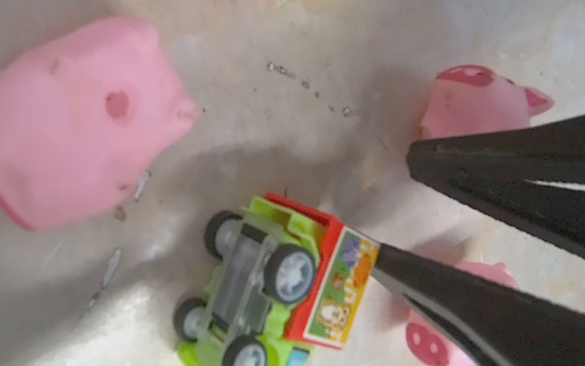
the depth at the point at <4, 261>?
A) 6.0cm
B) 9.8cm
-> B)
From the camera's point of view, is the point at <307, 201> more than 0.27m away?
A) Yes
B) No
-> B)
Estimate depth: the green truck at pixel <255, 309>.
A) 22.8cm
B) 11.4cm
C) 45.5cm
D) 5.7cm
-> B)
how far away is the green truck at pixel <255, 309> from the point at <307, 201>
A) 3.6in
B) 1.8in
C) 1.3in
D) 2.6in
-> B)
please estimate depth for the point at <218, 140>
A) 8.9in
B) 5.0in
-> B)
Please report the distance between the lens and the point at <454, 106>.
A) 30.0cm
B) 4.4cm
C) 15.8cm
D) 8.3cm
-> C)
